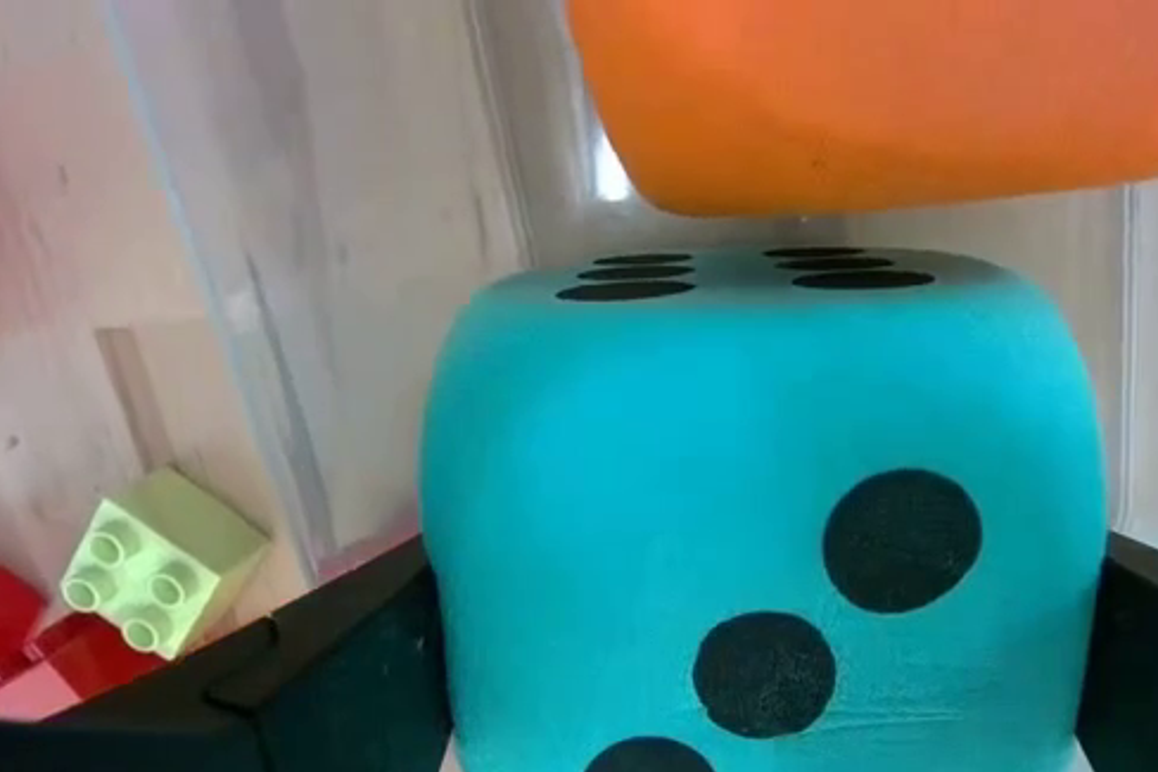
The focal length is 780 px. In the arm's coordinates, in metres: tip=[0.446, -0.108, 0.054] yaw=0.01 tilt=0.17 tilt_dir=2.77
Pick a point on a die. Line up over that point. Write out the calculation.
Die: at (762, 466)
Spot straight below the gripper: (770, 553)
Gap right in the image ≈ 0.000 m
Gap up in the image ≈ 0.024 m
Image right, in the arm's axes = (cos(yaw), sin(yaw)) = (cos(0.01), sin(0.01)) = (1.000, 0.010)
Image up, in the arm's axes = (-sin(yaw), cos(yaw)) = (-0.010, 1.000)
Move = gap right × image right + gap up × image up = 0.000 × (1.000, 0.010) + 0.024 × (-0.010, 1.000) = (0.000, 0.024) m
Target = tip + move = (0.446, -0.108) + (0.000, 0.024) = (0.446, -0.084) m
Length of the move = √(0.000² + 0.024²) = 0.024 m
Already lined up (within 0.02 m)? 0.024 ≥ 0.02, so no
